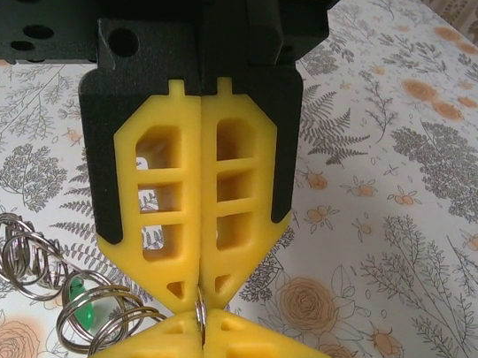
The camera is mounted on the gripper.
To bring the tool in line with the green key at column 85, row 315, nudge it left.
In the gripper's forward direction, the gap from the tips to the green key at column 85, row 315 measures 3.7 in.
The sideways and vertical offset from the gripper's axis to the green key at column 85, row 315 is 2.8 in left and 3.4 in down.
